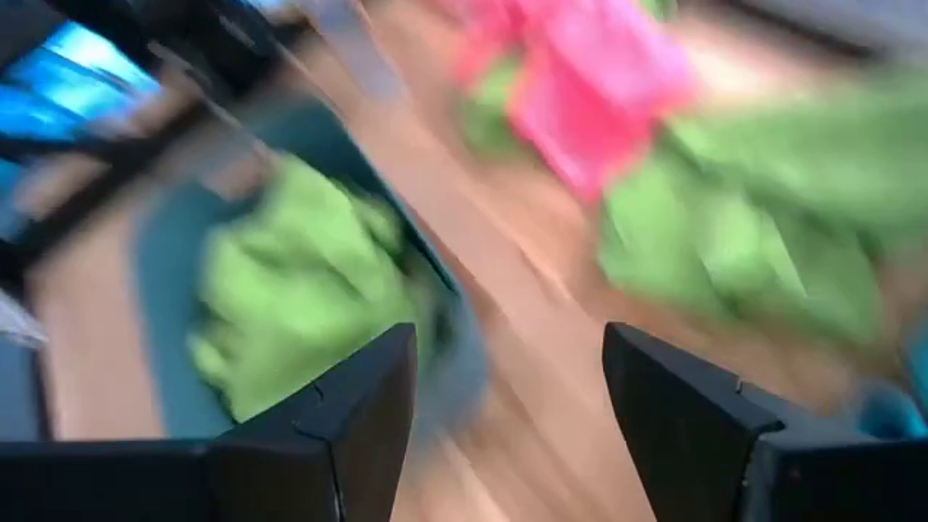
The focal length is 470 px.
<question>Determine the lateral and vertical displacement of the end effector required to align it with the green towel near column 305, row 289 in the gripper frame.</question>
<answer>12.2 centimetres to the left, then 7.1 centimetres down</answer>
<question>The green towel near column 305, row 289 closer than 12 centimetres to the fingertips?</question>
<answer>No</answer>
